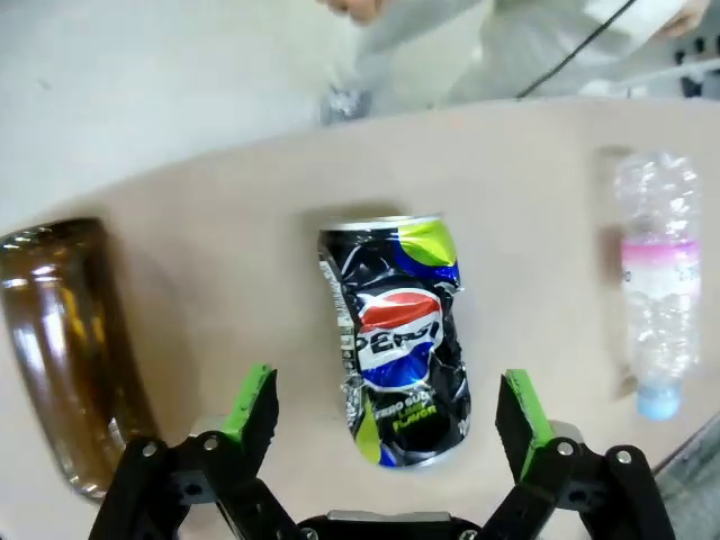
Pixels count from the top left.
Of the spot at (306, 197) and the spot at (664, 153), the camera is closer to the spot at (306, 197).
The z-distance from the camera to the spot at (701, 312) is 25 centimetres.
The distance between the lens and the pink label near (655, 293) is 20 centimetres.
Between the spot at (360, 183) and the spot at (341, 294), the greater distance from the camera belongs to the spot at (360, 183).
The spot at (537, 459) is at a depth of 9 centimetres.
The camera is separated from the spot at (576, 522) by 26 centimetres.
